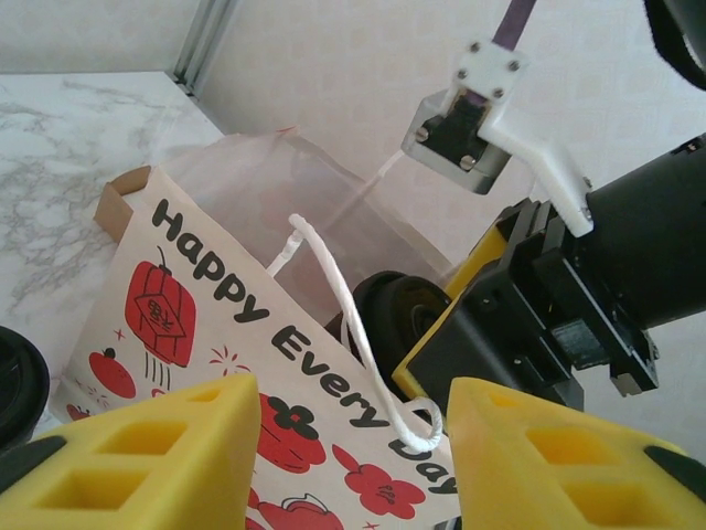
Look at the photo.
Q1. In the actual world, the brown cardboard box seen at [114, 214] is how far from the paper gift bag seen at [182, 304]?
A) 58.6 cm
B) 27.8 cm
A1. B

